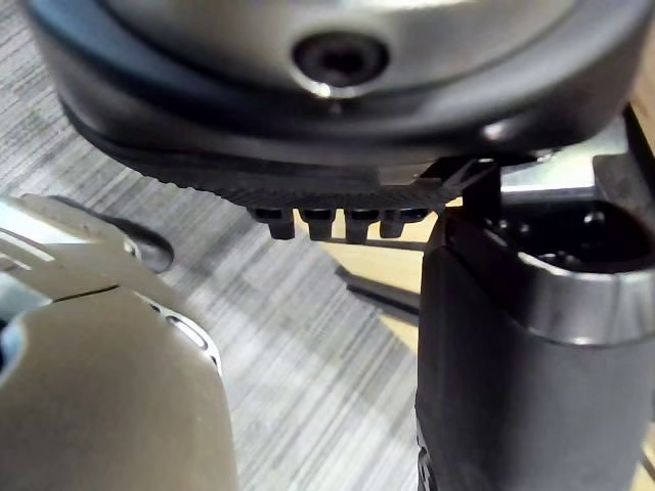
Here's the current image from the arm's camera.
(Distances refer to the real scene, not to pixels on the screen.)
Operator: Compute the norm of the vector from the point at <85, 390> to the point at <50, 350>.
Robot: 27mm.
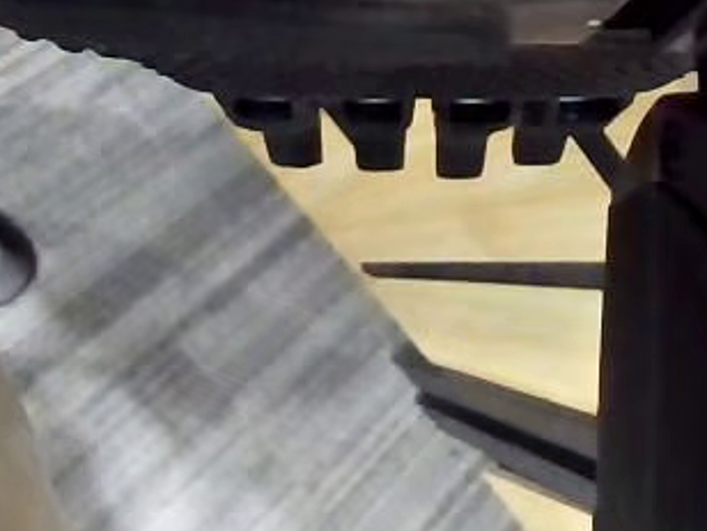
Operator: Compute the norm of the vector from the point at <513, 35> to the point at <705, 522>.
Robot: 46mm.
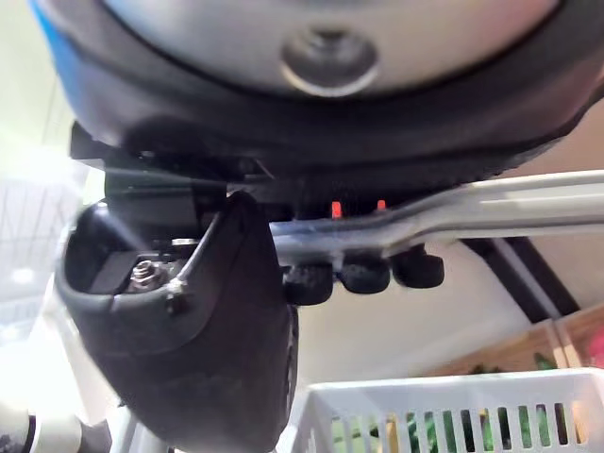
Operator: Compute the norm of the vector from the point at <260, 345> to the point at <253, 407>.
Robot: 18mm.
